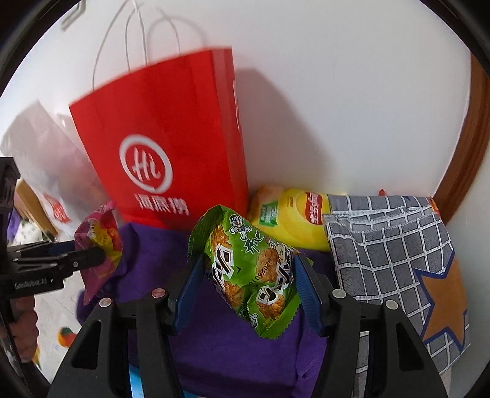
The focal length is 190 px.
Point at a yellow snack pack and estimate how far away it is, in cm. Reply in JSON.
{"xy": [288, 214], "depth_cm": 28.1}
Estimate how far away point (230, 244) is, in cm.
9.7
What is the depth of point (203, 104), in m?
0.139
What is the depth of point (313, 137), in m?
0.266
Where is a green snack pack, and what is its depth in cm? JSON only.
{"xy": [249, 267], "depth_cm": 9.4}
